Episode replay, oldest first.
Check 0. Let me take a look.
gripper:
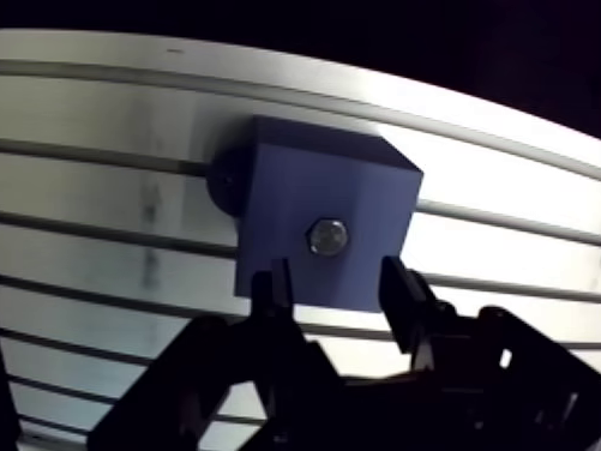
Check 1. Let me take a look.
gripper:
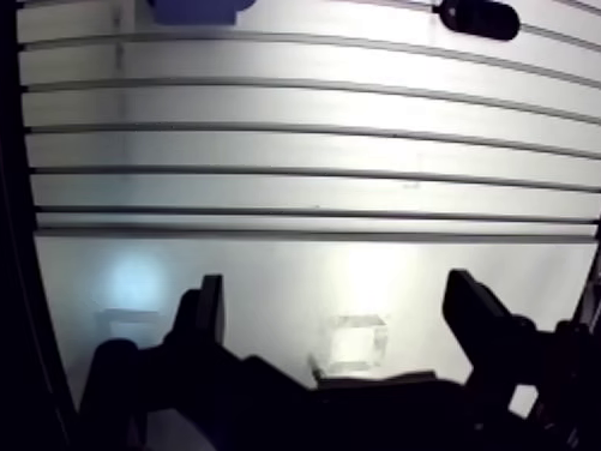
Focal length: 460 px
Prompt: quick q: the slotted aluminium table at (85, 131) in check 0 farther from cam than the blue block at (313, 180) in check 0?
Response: Yes

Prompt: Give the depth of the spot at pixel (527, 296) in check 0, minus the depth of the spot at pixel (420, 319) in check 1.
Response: -293 mm

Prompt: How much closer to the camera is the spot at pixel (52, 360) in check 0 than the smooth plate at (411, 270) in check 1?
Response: 274 mm

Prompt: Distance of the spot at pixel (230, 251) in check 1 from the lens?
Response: Around 539 mm

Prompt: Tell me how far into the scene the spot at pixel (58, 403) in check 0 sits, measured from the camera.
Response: Around 326 mm

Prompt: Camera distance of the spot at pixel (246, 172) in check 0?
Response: Around 247 mm

